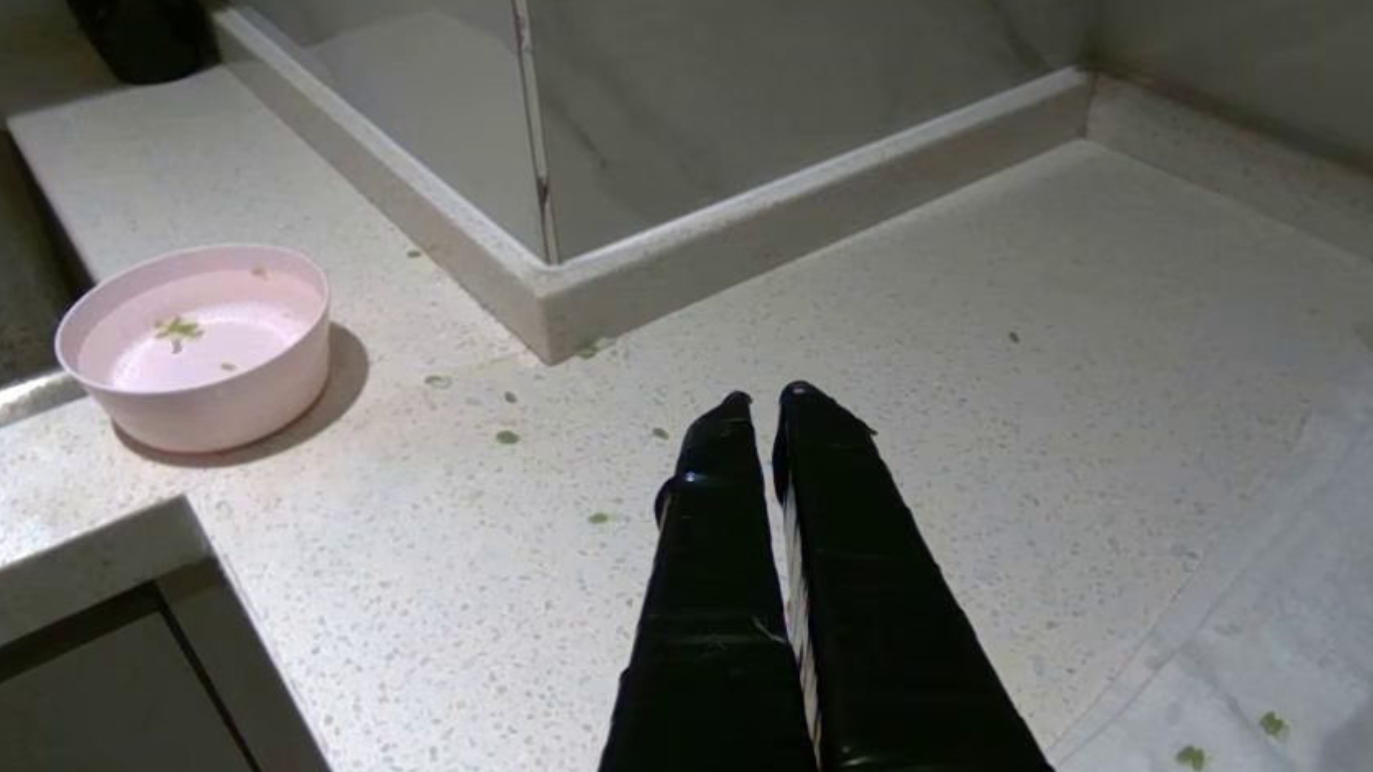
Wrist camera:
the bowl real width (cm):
12
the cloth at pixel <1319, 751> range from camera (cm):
36
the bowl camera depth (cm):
52
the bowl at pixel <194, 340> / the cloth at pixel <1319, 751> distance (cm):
52
